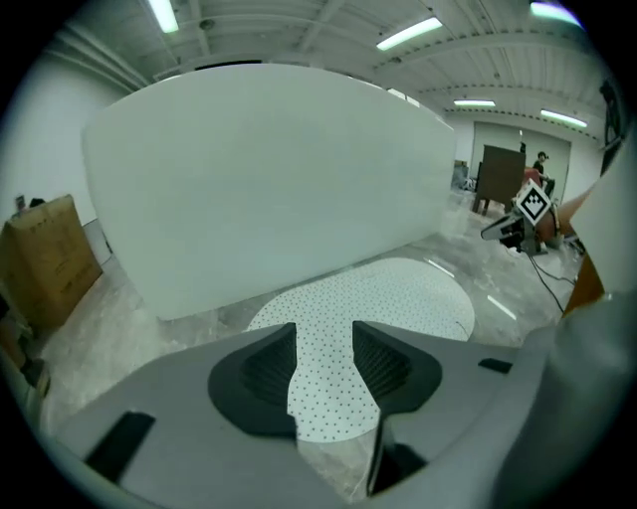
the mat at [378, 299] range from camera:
38 centimeters.
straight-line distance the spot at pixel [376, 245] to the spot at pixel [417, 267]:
17 centimeters.
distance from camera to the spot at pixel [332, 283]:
44 centimeters.
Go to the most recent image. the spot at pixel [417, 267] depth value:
47 centimeters.
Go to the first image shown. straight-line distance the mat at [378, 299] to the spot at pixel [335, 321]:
13 centimeters.
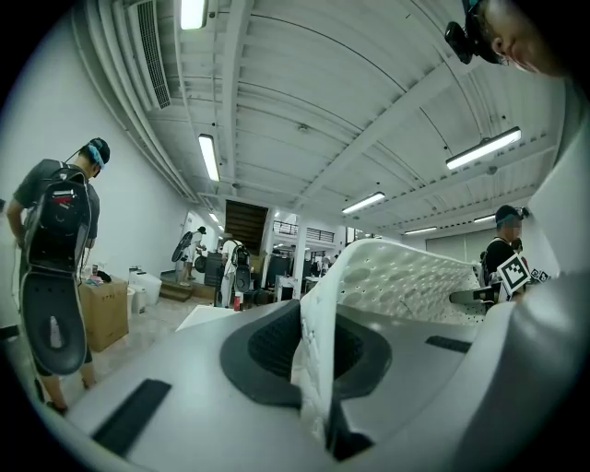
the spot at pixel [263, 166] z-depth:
242 centimeters.
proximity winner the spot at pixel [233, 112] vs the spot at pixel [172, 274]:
The spot at pixel [233, 112].
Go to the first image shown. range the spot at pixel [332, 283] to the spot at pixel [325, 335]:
16 centimeters.
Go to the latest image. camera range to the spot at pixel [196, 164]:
232 centimeters.
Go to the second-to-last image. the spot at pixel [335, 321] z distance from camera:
34 centimeters.
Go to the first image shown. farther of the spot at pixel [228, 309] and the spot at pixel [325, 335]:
The spot at pixel [228, 309].
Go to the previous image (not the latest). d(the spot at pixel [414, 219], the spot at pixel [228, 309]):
77 centimeters.
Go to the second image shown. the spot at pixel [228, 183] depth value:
308 centimeters.
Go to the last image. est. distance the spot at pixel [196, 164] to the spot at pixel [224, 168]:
62 centimeters.
